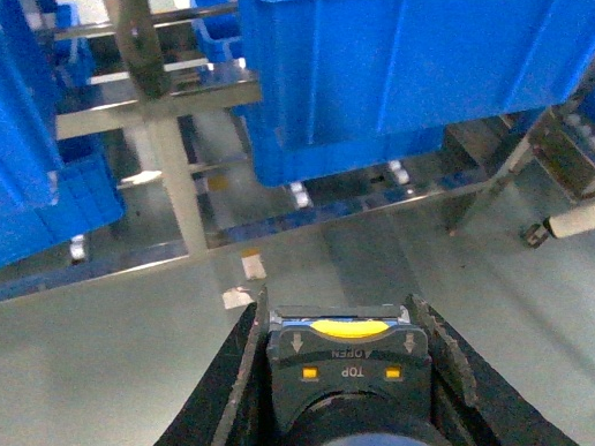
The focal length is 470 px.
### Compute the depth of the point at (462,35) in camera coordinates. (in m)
0.38

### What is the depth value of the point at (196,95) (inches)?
20

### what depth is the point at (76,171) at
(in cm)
77

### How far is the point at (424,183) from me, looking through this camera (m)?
0.97

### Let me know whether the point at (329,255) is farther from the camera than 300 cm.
No

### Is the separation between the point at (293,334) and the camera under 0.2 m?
Yes

